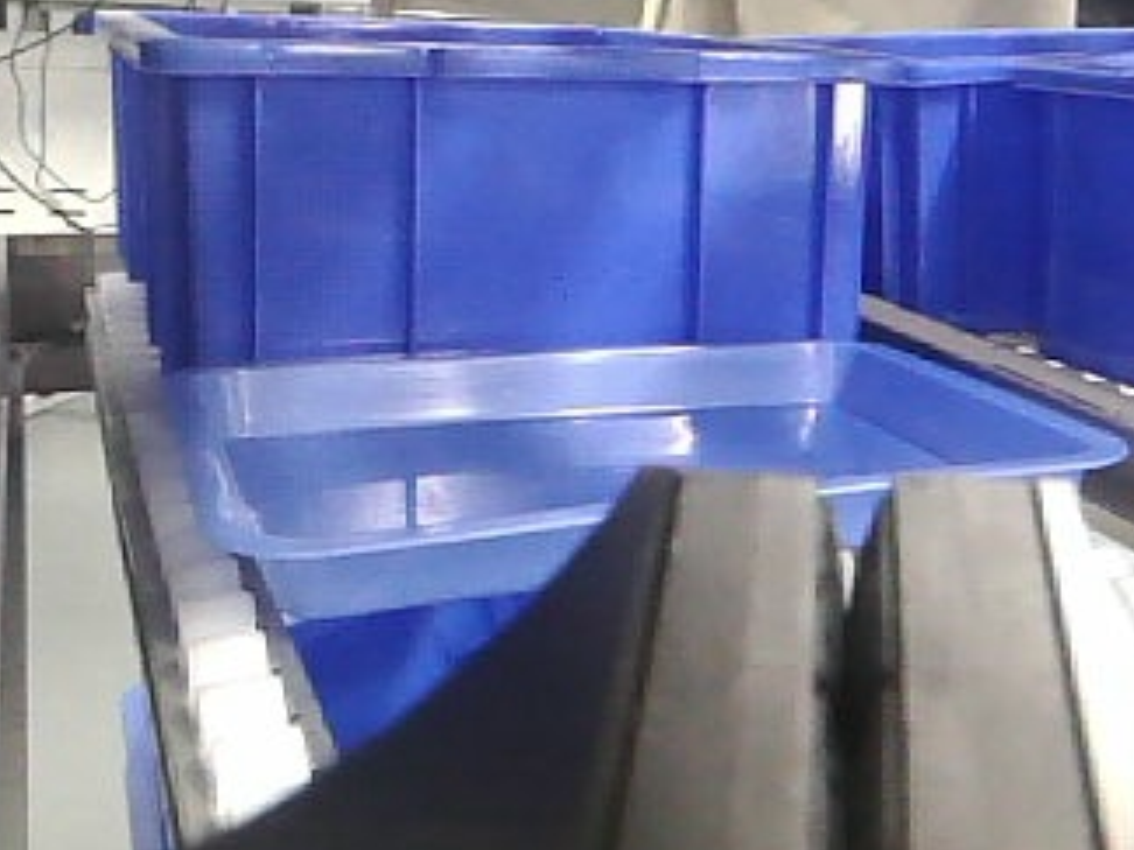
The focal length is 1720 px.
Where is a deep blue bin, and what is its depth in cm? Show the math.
Pixel: (344, 197)
Edge pixels: (139, 197), (856, 221)
Span in the image = sqrt((856 - 139)**2 + (221 - 197)**2) = 717 px
True span ~ 33.1 cm
Distance from the camera = focal length * true span / span in the image = 1720 * 33.1 / 717 = 79.4 cm
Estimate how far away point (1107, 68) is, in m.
0.94
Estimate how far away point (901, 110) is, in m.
0.97
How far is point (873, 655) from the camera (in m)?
0.09
